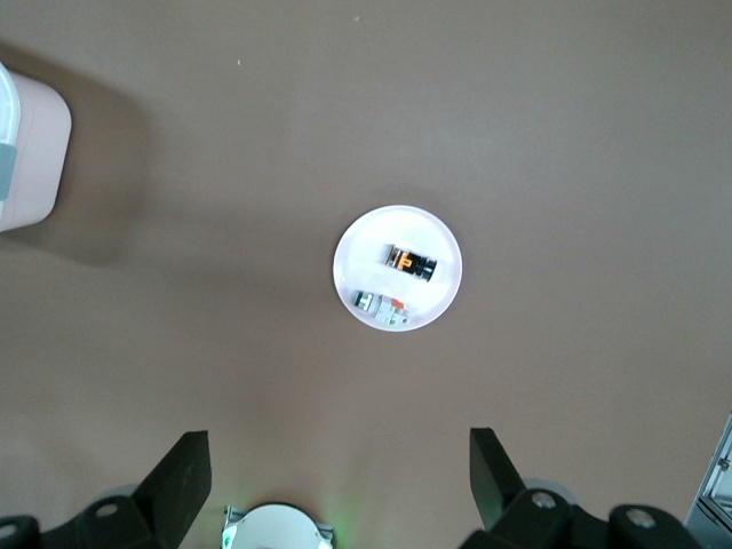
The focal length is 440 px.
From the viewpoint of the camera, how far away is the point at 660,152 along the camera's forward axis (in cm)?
61.3

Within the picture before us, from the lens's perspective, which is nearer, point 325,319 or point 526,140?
point 526,140

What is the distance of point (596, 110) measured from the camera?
603mm

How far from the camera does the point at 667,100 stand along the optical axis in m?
0.598

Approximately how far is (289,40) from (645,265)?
1.964 feet

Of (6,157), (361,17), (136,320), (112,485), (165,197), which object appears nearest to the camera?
(6,157)

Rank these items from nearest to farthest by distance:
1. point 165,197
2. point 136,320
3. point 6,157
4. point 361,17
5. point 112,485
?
1. point 6,157
2. point 361,17
3. point 165,197
4. point 136,320
5. point 112,485

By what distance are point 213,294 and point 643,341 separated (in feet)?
2.165

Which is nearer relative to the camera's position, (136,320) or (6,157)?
(6,157)

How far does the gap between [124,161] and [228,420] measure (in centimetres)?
42.3

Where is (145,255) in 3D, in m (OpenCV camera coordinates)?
(-0.332, -0.031, 0.655)

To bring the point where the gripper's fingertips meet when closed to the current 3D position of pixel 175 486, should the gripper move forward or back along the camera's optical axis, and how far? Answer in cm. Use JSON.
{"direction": "back", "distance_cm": 4.1}

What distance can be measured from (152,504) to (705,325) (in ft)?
2.602

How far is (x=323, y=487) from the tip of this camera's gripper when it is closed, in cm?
64.9

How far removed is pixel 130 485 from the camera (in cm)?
74.3

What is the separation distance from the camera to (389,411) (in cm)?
70.5

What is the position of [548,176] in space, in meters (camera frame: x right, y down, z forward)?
(0.254, -0.141, 0.623)

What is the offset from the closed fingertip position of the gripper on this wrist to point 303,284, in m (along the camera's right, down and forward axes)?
(-0.086, -0.048, 0.498)

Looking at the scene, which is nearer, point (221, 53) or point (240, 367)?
point (221, 53)

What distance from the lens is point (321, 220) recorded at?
641 mm

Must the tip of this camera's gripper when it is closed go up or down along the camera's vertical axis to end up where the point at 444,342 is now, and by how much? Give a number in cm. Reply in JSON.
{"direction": "down", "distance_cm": 4.2}

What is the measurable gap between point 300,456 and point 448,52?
2.137ft

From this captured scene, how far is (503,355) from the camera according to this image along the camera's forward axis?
682 millimetres

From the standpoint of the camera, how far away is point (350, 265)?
2.132ft

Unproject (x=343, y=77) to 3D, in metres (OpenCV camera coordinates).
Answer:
(-0.034, -0.270, 0.598)

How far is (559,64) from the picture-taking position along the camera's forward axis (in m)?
0.590

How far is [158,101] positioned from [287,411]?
496 mm
